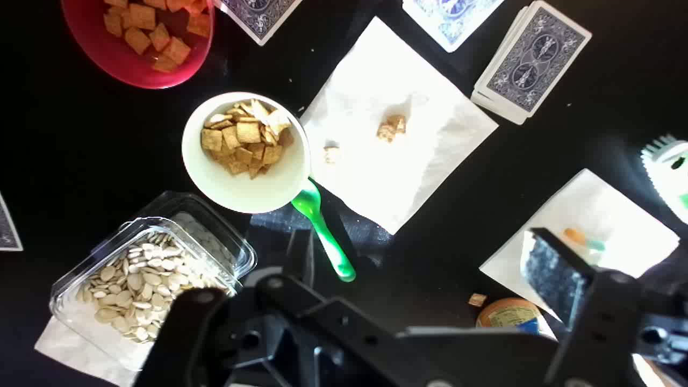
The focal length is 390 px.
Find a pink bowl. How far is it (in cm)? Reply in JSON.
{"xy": [127, 65], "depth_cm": 35.7}
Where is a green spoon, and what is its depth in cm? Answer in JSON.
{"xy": [307, 200], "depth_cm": 43.7}
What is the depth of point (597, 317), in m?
0.091
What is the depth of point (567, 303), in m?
0.130
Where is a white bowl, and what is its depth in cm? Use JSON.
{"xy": [251, 196], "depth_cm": 38.8}
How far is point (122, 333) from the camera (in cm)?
45.9
